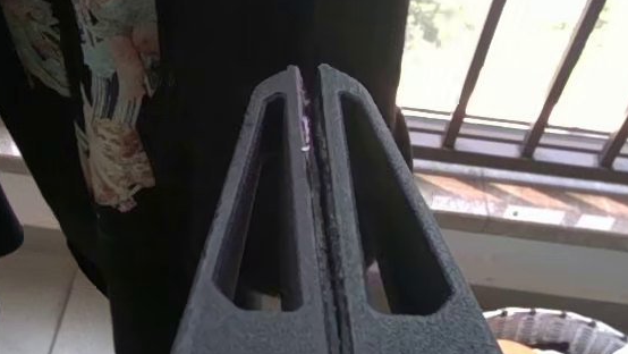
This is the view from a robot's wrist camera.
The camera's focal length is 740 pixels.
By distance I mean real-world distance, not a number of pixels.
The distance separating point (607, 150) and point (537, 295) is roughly 30 centimetres.
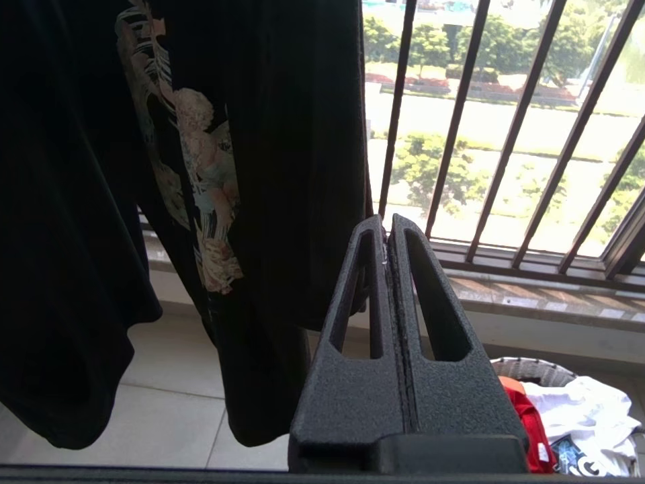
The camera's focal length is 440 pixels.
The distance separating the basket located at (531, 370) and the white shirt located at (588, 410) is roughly 14 centimetres.
